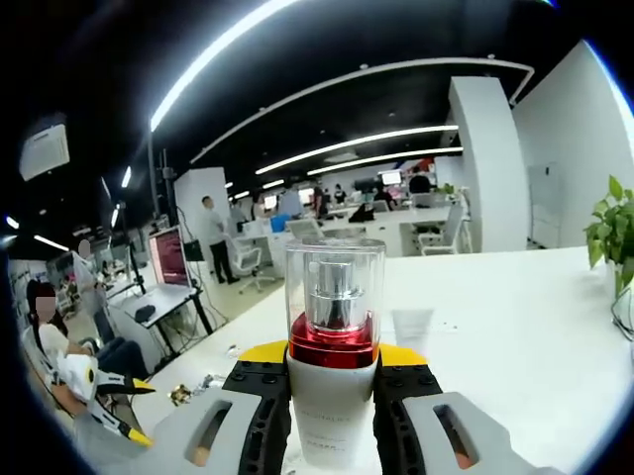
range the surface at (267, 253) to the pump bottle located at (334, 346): 321 cm
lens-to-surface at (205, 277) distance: 187 cm
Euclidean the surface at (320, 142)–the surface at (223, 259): 322 cm
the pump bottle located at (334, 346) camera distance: 8 cm
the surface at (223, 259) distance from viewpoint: 334 cm
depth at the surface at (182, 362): 43 cm
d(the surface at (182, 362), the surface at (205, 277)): 168 cm
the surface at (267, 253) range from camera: 313 cm
